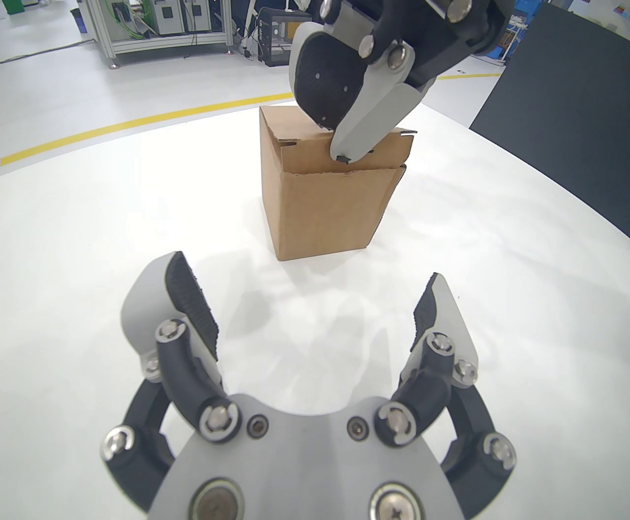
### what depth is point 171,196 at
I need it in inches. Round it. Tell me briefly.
About 9 in from the camera.

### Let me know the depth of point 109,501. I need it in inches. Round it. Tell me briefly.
It's 4 in away.

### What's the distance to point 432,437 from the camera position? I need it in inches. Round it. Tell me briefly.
5 in, roughly.

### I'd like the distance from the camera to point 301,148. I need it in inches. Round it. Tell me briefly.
Around 5 in.

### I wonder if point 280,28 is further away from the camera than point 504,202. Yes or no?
Yes.

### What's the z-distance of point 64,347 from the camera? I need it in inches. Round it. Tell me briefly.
Approximately 5 in.

